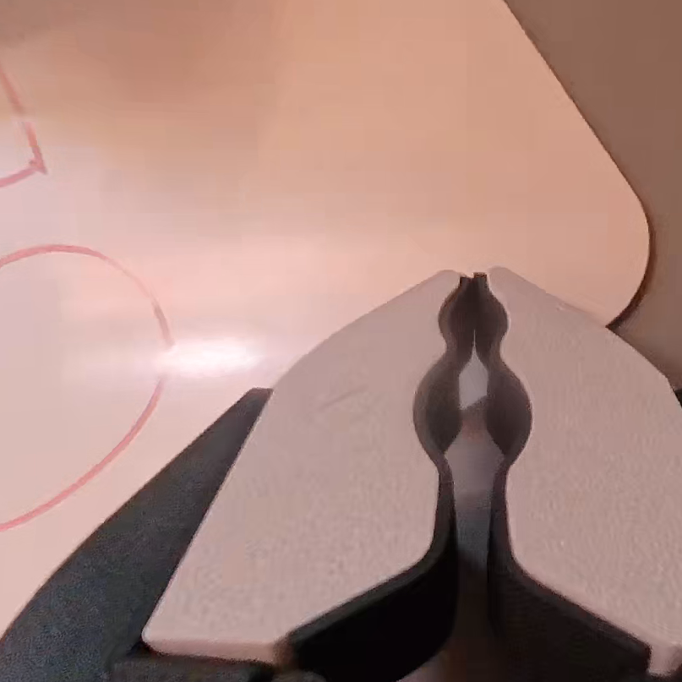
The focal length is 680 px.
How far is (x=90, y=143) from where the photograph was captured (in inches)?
7.39

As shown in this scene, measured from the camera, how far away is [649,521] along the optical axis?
0.233 ft

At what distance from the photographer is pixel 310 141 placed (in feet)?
0.55

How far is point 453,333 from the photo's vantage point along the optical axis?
11.3 centimetres

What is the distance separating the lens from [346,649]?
0.07 metres
